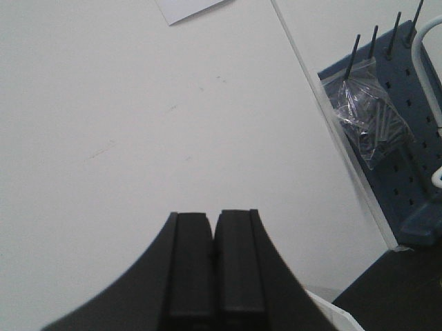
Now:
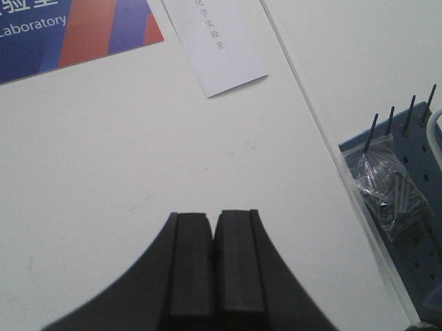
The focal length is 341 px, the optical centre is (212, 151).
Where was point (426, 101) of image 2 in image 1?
[412, 20]
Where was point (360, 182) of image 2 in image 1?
[340, 111]
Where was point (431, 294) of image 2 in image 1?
[409, 219]
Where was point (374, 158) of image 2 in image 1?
[355, 85]
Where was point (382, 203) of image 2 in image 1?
[363, 132]
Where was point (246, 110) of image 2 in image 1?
[216, 38]
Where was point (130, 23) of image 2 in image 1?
out of view
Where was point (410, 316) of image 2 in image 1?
[388, 241]
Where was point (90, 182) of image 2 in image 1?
[42, 129]
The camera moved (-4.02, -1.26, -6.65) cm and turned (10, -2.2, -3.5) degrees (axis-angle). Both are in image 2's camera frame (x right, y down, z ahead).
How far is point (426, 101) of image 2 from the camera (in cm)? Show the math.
Match in image 1: (412, 20)
Lens distortion: small
Corrected for the turn = (412, 20) rotated by (-10, 2.2, 3.5) degrees = (426, 95)
Parallax in y = 95 - 101 = -6 px, too small to triangulate
Depth by eye: about 119.0 cm
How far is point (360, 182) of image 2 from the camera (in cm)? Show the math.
Match in image 1: (340, 111)
Lens distortion: small
Corrected for the turn = (340, 111) rotated by (-10, 2.2, 3.5) degrees = (355, 179)
Parallax in x = 355 - 360 = -5 px, too small to triangulate
Depth by eye: about 99.1 cm
